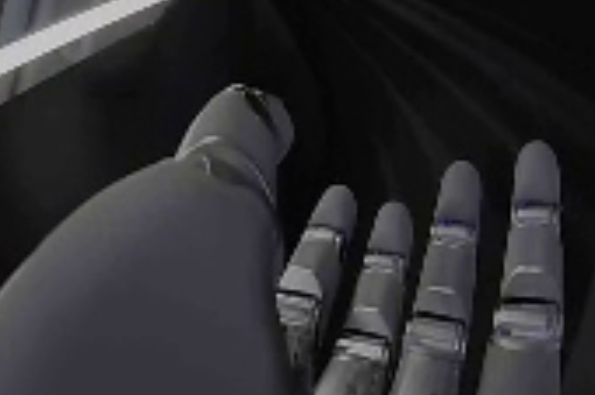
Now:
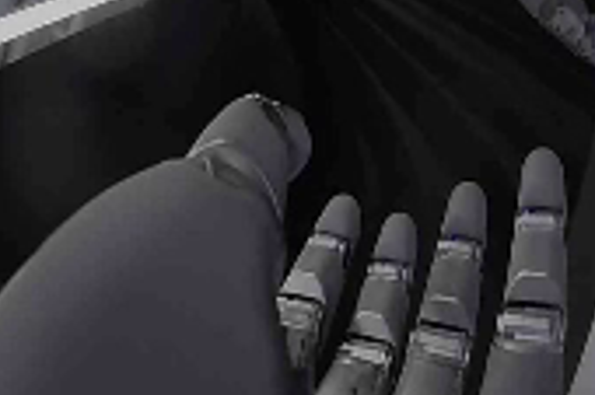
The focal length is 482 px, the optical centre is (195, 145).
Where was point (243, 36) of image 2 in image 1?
[256, 51]
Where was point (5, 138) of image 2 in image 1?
[22, 167]
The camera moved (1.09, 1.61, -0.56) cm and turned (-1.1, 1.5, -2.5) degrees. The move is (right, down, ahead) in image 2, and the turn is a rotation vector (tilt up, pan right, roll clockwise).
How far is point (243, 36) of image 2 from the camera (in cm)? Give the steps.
Match in image 1: (256, 51)
Lens distortion: too large to triangulate
Depth by eye ≈ 131.3 cm
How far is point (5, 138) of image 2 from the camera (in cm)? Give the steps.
Match in image 1: (22, 167)
Lens distortion: too large to triangulate
Depth by eye ≈ 99.0 cm
